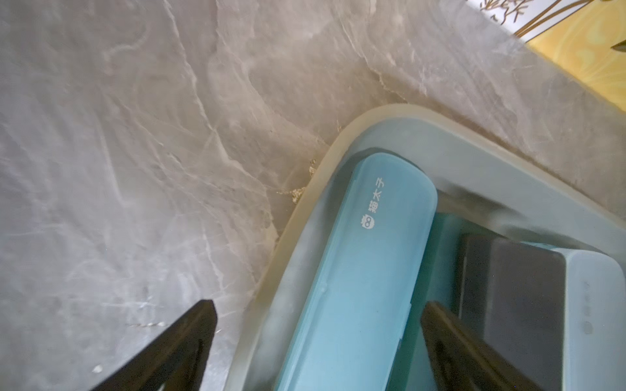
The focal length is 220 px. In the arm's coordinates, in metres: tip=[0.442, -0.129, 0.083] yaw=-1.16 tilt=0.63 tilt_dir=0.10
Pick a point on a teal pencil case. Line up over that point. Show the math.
Teal pencil case: pixel (365, 270)
Spot straight below the gripper: (292, 271)
Gap right in the image ≈ 0.051 m
Gap up in the image ≈ 0.003 m
Image right, in the arm's axes = (cos(yaw), sin(yaw)) = (cos(-1.16), sin(-1.16)) = (0.399, -0.917)
Image up, in the arm's axes = (-sin(yaw), cos(yaw)) = (0.917, 0.399)
Move = gap right × image right + gap up × image up = 0.051 × (0.399, -0.917) + 0.003 × (0.917, 0.399) = (0.023, -0.046) m
Goal = tip + move = (0.442, -0.129) + (0.023, -0.046) = (0.465, -0.175) m
Length of the move = √(0.023² + (-0.046)²) = 0.051 m
Lined up to begin with (within 0.02 m)? 0.051 ≥ 0.02, so no
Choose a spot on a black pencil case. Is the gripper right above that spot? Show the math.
Black pencil case: pixel (515, 298)
Spot straight below the gripper: (292, 271)
Gap right in the image ≈ 0.144 m
Gap up in the image ≈ -0.012 m
Image right, in the arm's axes = (cos(yaw), sin(yaw)) = (cos(-1.16), sin(-1.16)) = (0.399, -0.917)
Image up, in the arm's axes = (-sin(yaw), cos(yaw)) = (0.917, 0.399)
Move = gap right × image right + gap up × image up = 0.144 × (0.399, -0.917) + (-0.012) × (0.917, 0.399) = (0.046, -0.137) m
Goal = tip + move = (0.442, -0.129) + (0.046, -0.137) = (0.488, -0.266) m
Length of the move = √(0.046² + (-0.137)²) = 0.145 m
Lined up (within 0.02 m)? 0.145 ≥ 0.02, so no
